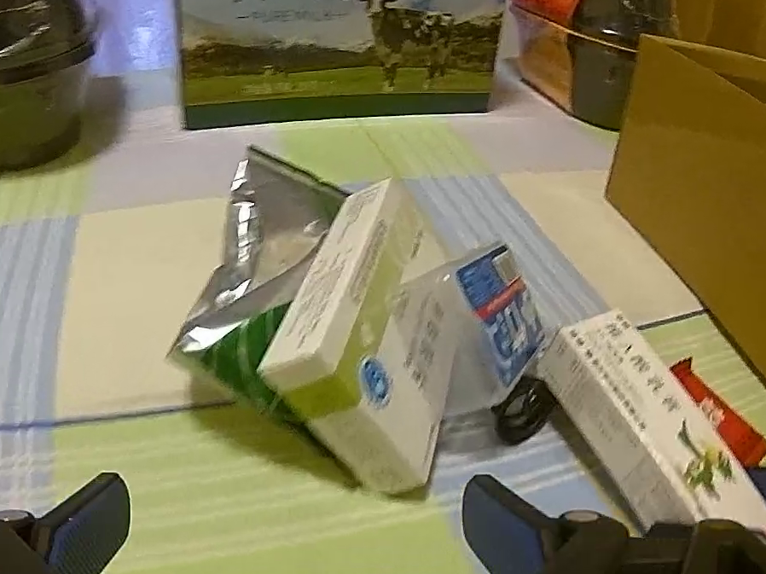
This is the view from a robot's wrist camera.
The width of the white-and-green carton @ [363, 346] is 2.5 inches.
